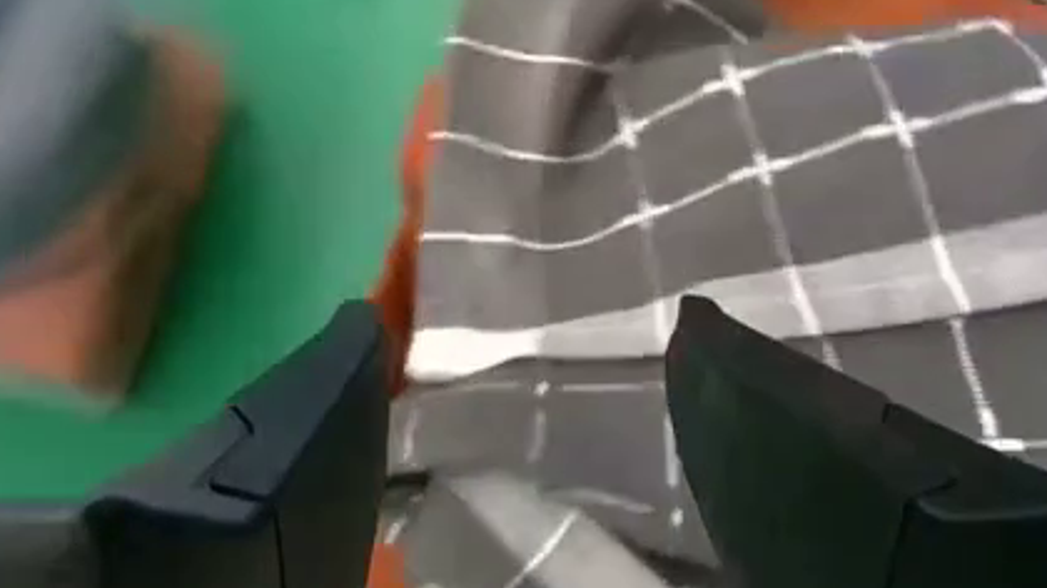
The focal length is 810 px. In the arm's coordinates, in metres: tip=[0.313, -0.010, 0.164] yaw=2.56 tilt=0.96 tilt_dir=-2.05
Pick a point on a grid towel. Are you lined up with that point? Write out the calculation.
Grid towel: at (771, 143)
Going straight down, the gripper lands at: (559, 512)
Error right in the picture ≈ 0.064 m
Error up in the picture ≈ 0.089 m
Picture right, in the arm's axes = (cos(yaw), sin(yaw)) = (cos(2.56), sin(2.56)) = (-0.836, 0.549)
Picture up, in the arm's axes = (-sin(yaw), cos(yaw)) = (-0.549, -0.836)
Move = error right × picture right + error up × picture up = 0.064 × (-0.836, 0.549) + 0.089 × (-0.549, -0.836) = (-0.102, -0.039) m
Target = tip + move = (0.313, -0.010) + (-0.102, -0.039) = (0.211, -0.049) m
Length of the move = √((-0.102)² + (-0.039)²) = 0.109 m
Lined up (within 0.02 m)? 0.109 ≥ 0.02, so no
